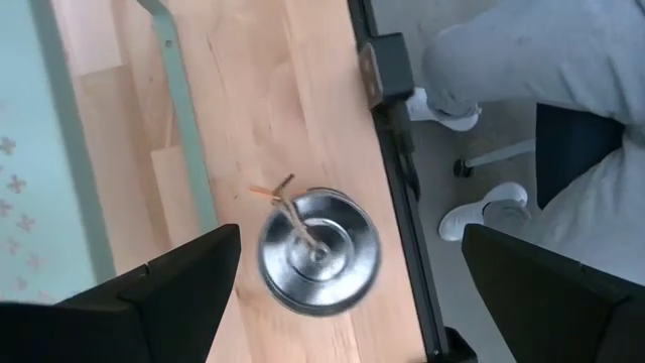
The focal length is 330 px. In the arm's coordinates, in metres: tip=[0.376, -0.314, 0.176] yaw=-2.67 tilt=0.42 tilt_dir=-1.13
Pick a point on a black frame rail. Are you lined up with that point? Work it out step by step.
Black frame rail: pixel (398, 171)
Spot straight below the gripper: (340, 226)
Gap right in the image: about 0.056 m
Gap up in the image: about 0.042 m
Image right, in the arm's axes = (cos(yaw), sin(yaw)) = (cos(-2.67), sin(-2.67)) = (-0.891, -0.454)
Image up, in the arm's axes = (-sin(yaw), cos(yaw)) = (0.454, -0.891)
Move = gap right * image right + gap up * image up = 0.056 * (-0.891, -0.454) + 0.042 * (0.454, -0.891) = (-0.031, -0.063) m
New position = tip + move = (0.376, -0.314) + (-0.031, -0.063) = (0.345, -0.377) m
Distance to move = sqrt((-0.031)^2 + (-0.063)^2) = 0.070 m
Lined up (within 0.02 m)? 0.070 >= 0.02, so no
